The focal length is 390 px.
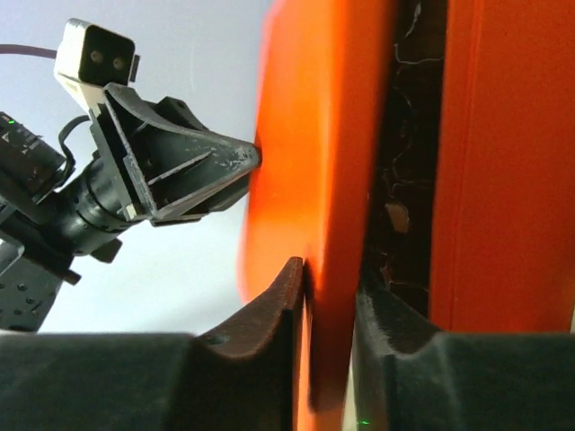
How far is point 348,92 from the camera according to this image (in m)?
0.089

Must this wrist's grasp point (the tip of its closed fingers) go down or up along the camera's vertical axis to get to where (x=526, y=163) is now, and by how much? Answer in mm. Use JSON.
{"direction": "up", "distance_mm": 32}

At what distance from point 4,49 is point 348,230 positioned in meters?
0.571

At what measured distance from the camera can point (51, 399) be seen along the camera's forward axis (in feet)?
0.108

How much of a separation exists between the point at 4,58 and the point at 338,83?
0.566 m

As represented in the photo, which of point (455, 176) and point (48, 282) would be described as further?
point (48, 282)

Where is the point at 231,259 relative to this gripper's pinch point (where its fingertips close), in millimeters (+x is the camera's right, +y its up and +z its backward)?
(-117, -65, -587)

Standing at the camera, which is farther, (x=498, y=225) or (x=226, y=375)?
(x=498, y=225)

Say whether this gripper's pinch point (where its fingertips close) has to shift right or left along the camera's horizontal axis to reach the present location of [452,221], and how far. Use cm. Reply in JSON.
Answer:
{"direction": "right", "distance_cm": 3.0}

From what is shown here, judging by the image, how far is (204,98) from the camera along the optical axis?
575mm

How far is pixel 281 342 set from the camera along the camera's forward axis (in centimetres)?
6.8

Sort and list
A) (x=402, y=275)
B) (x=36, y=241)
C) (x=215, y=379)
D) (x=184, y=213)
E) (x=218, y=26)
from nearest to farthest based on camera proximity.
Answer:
(x=215, y=379) → (x=402, y=275) → (x=184, y=213) → (x=36, y=241) → (x=218, y=26)

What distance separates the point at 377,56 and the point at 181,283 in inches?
27.54

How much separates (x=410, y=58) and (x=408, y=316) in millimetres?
91

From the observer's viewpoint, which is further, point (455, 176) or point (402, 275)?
point (402, 275)

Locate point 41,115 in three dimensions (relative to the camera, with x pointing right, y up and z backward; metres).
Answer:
(-0.318, 0.130, -0.546)

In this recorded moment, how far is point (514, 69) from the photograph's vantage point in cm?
9.6

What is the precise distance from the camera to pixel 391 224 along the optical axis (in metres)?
0.138

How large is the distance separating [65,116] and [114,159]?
0.335 m

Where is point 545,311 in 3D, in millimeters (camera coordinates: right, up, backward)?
(82, -31, -115)

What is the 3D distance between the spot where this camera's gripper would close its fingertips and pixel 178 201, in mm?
155

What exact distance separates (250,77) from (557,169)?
521 millimetres

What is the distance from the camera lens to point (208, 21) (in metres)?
0.528

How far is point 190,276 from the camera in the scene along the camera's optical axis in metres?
0.732

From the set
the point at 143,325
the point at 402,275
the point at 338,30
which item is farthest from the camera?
the point at 143,325

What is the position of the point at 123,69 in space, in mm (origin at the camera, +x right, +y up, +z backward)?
(-128, 115, -325)

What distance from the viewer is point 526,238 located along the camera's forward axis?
107 millimetres
